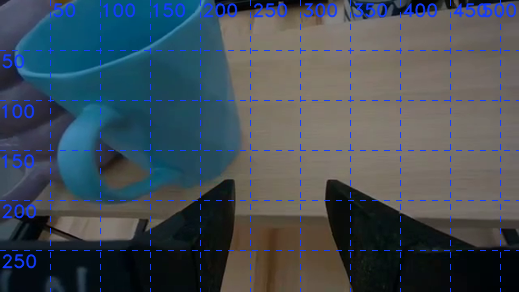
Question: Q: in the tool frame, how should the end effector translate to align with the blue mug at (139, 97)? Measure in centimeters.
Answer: left by 5.8, then up by 3.9

